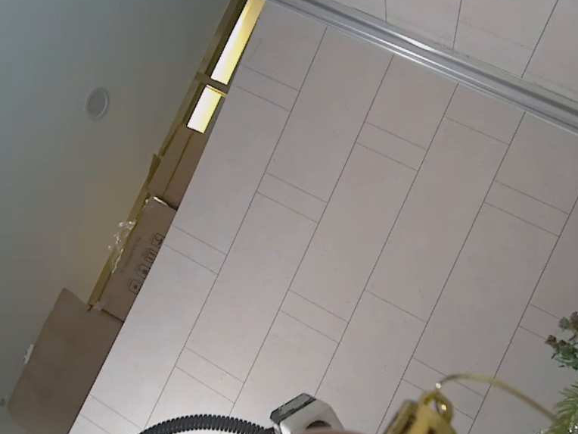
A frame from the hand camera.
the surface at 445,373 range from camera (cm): 80.4
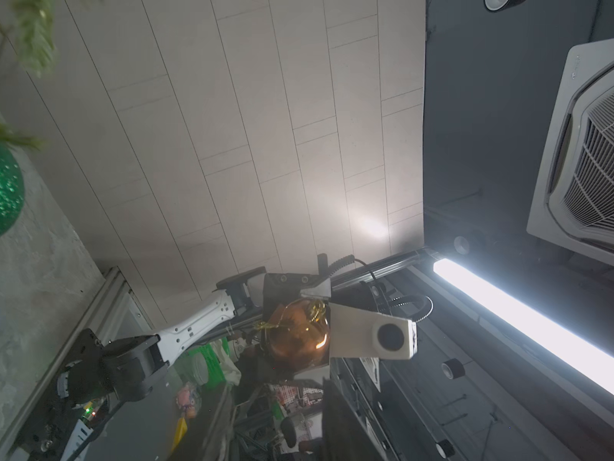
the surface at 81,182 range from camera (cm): 52.9
